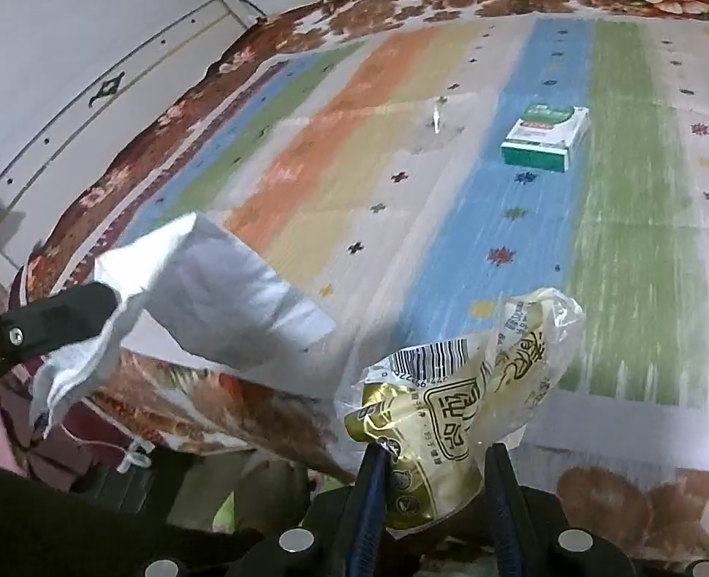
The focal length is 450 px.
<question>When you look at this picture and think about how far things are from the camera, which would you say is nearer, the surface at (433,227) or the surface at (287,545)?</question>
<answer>The surface at (287,545)</answer>
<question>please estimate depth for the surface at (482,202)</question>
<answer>412 mm</answer>
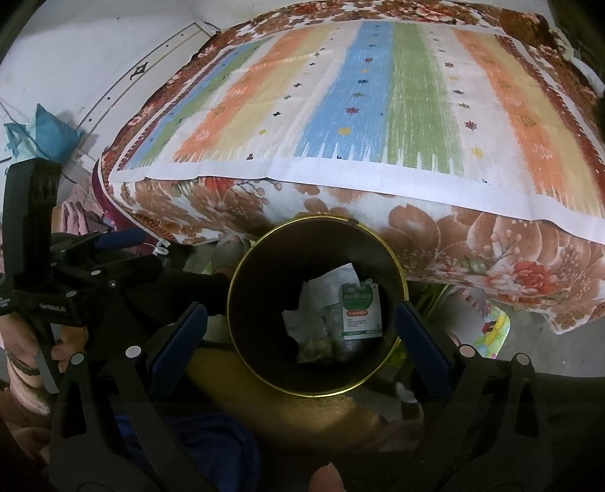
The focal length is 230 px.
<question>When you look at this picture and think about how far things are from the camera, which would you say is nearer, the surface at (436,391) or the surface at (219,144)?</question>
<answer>The surface at (436,391)</answer>
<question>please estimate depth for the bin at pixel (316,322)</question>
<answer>430 mm</answer>
